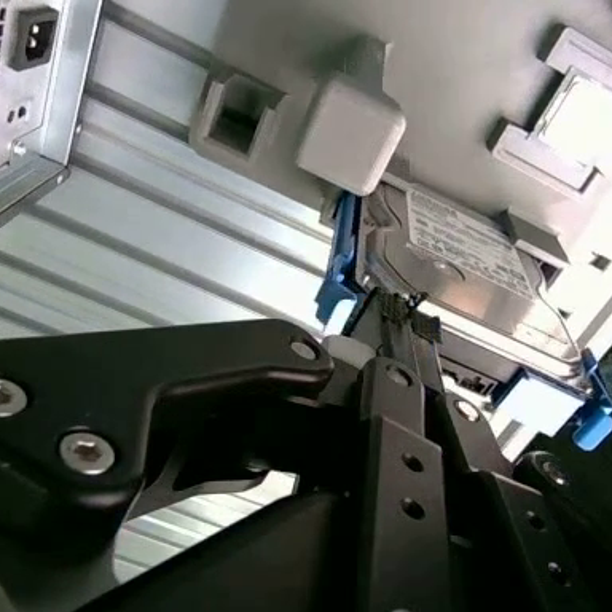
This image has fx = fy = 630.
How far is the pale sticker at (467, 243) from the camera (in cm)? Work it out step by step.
Physical span ≈ 6.1 cm
Edge pixels: (408, 216), (524, 269)
Span in the image = √((524 − 408)² + (269 − 216)²) = 128 px
Depth = focal length × physical span / span in the image = 630 × 6.1 / 128 = 30.0 cm
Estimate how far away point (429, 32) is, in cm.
29.5
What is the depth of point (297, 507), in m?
0.09
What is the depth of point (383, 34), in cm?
29.7
